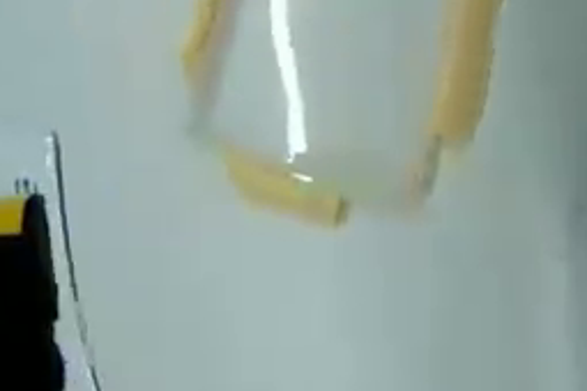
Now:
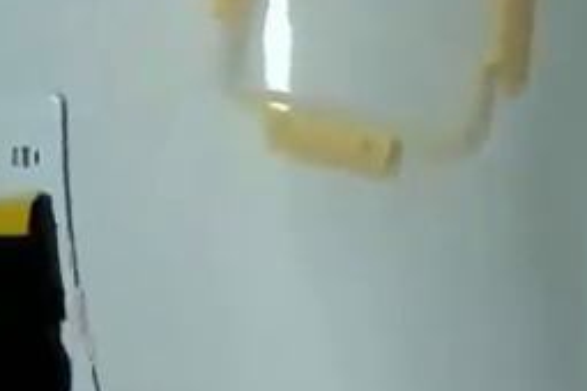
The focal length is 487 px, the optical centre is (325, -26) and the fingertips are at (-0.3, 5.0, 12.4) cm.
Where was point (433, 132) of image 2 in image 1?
[380, 187]
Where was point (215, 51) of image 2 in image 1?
[186, 102]
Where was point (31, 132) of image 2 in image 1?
[27, 165]
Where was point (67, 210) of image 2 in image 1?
[64, 238]
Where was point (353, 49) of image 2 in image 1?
[308, 106]
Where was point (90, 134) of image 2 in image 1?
[83, 173]
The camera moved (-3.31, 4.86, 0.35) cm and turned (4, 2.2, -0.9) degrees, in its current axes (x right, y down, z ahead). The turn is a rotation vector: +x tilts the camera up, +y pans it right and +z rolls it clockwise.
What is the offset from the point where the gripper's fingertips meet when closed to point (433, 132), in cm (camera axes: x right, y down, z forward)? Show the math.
In image 1: (380, 187)
Lens distortion: too large to triangulate
Depth by eye ≈ 21.8 cm
Right of the camera ≈ 5.1 cm
Down from the camera ≈ 7.5 cm
Offset = (right, down, depth) - fingertips = (5.1, 7.5, 21.8) - (-0.3, 5.0, 12.4) = (5.4, 2.5, 9.4) cm
Would closing now pinch that exact spot? no
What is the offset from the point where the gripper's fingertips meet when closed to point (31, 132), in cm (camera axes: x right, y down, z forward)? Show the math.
In image 1: (27, 165)
Lens distortion: too large to triangulate
Depth by eye ≈ 25.2 cm
Right of the camera ≈ -18.4 cm
Down from the camera ≈ 9.8 cm
Offset = (right, down, depth) - fingertips = (-18.4, 9.8, 25.2) - (-0.3, 5.0, 12.4) = (-18.1, 4.8, 12.8) cm
Would closing now pinch that exact spot? no
